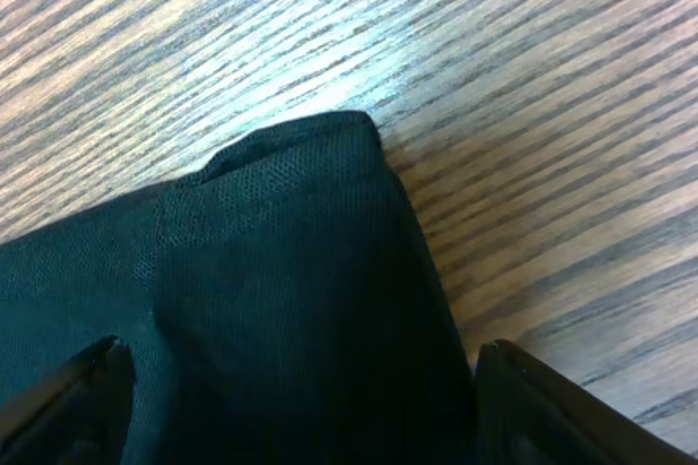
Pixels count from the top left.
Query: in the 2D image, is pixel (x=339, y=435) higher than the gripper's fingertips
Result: No.
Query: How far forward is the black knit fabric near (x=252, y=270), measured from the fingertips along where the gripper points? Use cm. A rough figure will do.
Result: Estimated 2 cm.
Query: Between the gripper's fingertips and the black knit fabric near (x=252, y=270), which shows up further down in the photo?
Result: The gripper's fingertips are further down in the photo.
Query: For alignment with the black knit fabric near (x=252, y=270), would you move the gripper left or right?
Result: Going by the photo, left.
